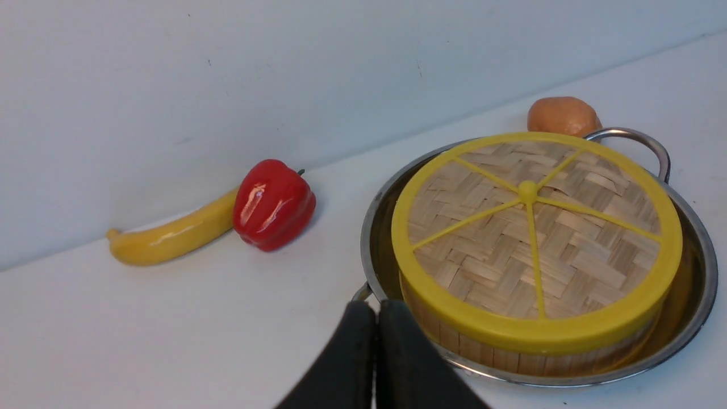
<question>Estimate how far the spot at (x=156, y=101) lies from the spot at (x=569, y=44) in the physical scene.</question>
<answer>around 50.5 centimetres</answer>
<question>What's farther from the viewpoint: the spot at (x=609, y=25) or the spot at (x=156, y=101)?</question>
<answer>the spot at (x=609, y=25)</answer>
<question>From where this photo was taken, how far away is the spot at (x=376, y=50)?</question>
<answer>around 56.6 centimetres</answer>
